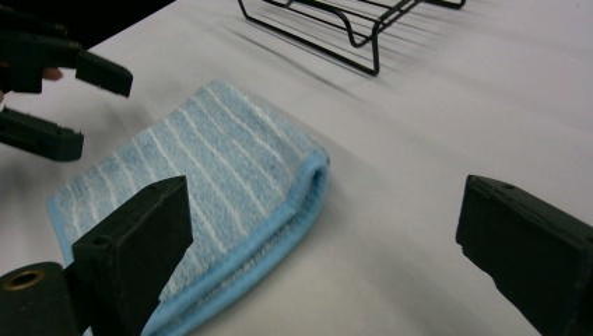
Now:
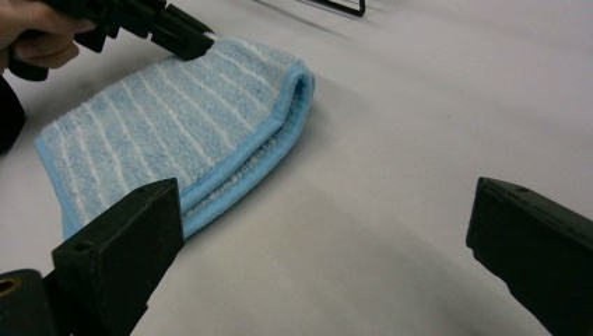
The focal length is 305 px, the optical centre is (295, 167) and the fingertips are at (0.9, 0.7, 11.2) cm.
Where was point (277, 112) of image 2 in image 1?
[292, 200]
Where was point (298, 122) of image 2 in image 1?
[313, 209]
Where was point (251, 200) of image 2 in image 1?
[262, 288]
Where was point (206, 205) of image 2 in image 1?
[216, 294]
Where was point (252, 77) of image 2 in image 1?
[266, 150]
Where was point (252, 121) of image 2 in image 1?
[266, 203]
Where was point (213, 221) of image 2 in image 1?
[223, 311]
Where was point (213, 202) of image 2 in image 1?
[224, 291]
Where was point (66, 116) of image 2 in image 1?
[78, 177]
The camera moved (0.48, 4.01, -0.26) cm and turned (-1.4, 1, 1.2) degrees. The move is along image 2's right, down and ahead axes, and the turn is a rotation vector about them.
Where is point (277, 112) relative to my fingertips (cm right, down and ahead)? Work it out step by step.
In image 1: (292, 200)
Lens distortion: small
Without the rotation = (292, 200) rotated by (1.4, -1, -1.2) degrees = (287, 193)
Parallax in y = 193 − 112 = 81 px
Pixels from centre = 193 − 167 = 26 px
Depth = (focal length × move down − pixels from centre × move ahead) ÷ parallax = (305 × 4.01 − 26 × (-0.26)) ÷ 81 = (1223.05 − (-6.76)) ÷ 81 = 1229.81 ÷ 81 = 15.2 cm
Right of the camera = (x − centre x) × depth ÷ focal length = (277 − 295) × 15.2 ÷ 305 = -0.9 cm
Down from the camera = (y − centre y) × depth ÷ focal length = (112 − 167) × 15.2 ÷ 305 = -2.7 cm
From the fingertips = (right, down, depth) − fingertips = (-0.9, -2.7, 15.2) − (0.9, 0.7, 11.2) = (-1.8, -3.4, 4.0) cm
Would closing now pinch that exact spot? no
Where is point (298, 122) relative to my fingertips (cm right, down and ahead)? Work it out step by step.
In image 1: (313, 209)
Lens distortion: small
Without the rotation = (313, 209) rotated by (1.4, -1, -1.2) degrees = (308, 201)
Parallax in y = 201 − 122 = 79 px
Pixels from centre = 201 − 167 = 34 px
Depth = (focal length × move down − pixels from centre × move ahead) ÷ parallax = (305 × 4.01 − 34 × (-0.26)) ÷ 79 = (1223.05 − (-8.84)) ÷ 79 = 1231.89 ÷ 79 = 15.6 cm
Right of the camera = (x − centre x) × depth ÷ focal length = (298 − 295) × 15.6 ÷ 305 = 0.2 cm
Down from the camera = (y − centre y) × depth ÷ focal length = (122 − 167) × 15.6 ÷ 305 = -2.3 cm
From the fingertips = (right, down, depth) − fingertips = (0.2, -2.3, 15.6) − (0.9, 0.7, 11.2) = (-0.7, -3.0, 4.4) cm
Would closing now pinch that exact spot? no
